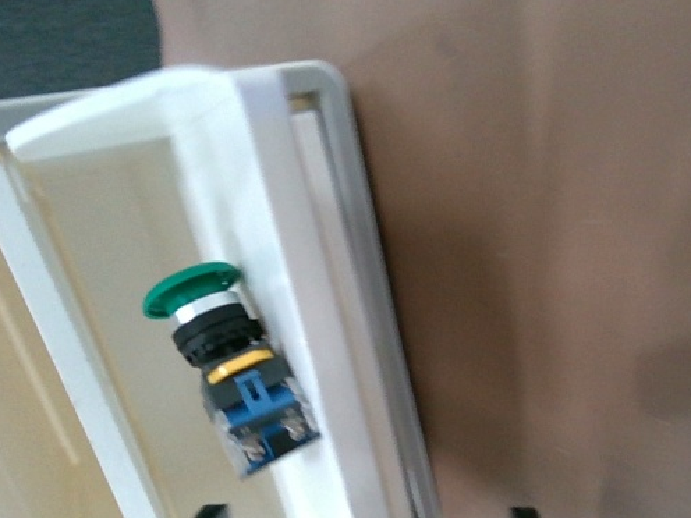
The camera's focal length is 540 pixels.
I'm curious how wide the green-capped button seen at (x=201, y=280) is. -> 1.3 centimetres
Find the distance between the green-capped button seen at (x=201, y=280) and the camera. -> 21.0 centimetres
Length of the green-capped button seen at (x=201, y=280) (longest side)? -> 3.8 centimetres
